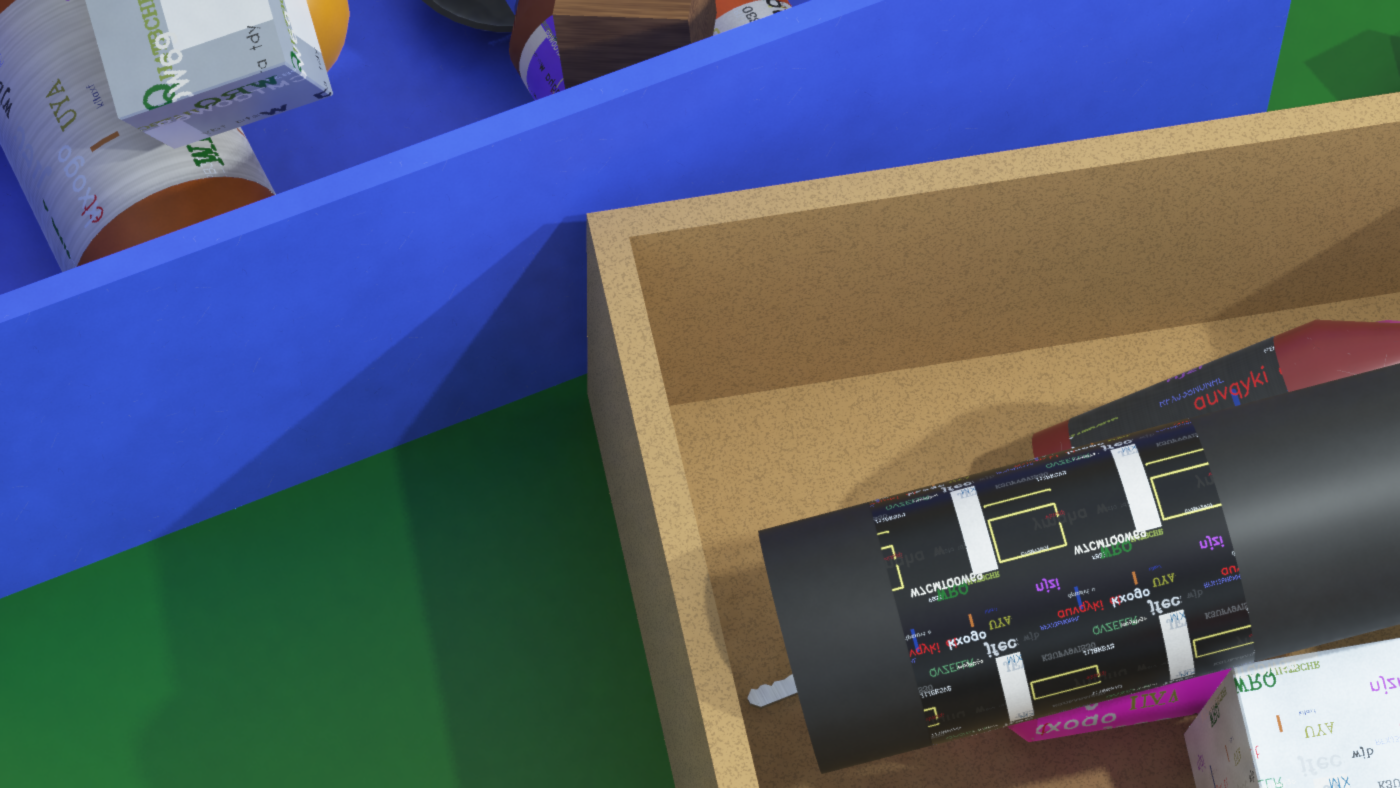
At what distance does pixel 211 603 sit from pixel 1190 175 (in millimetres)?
408

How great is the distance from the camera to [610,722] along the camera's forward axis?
1.521m

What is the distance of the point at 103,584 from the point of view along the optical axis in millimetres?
1551

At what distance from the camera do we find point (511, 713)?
152.3 centimetres

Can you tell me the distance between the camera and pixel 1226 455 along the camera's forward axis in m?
1.379

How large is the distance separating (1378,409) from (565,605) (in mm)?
339

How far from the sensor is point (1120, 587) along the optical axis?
1369 millimetres

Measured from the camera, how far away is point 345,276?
1.483 metres

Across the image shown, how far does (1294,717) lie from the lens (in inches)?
55.50

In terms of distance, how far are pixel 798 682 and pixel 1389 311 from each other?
37.9 cm

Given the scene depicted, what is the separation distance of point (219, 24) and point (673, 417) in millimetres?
250

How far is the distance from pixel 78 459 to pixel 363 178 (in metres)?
0.157

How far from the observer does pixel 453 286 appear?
4.987 ft

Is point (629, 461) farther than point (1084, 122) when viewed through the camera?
No

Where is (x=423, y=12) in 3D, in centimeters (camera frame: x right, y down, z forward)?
(-11.7, -16.1, 170.8)

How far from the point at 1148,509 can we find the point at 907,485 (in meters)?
0.219

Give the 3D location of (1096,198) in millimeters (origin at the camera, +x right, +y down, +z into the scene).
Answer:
(151, -74, 1539)

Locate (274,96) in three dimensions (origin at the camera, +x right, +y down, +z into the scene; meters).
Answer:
(-0.159, -0.111, 1.509)

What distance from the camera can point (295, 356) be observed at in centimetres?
150.9
